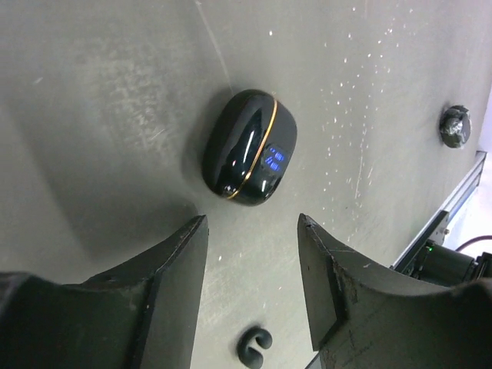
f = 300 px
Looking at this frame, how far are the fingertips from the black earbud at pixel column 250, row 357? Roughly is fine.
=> The separation between the fingertips and the black earbud at pixel column 250, row 357 measures 4 in.
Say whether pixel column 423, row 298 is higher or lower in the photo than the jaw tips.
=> Pixel column 423, row 298 is lower in the photo.
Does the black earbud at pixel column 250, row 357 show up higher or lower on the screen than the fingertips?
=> In the photo, the black earbud at pixel column 250, row 357 appears lower than the fingertips.
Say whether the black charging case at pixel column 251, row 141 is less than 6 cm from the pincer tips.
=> Yes
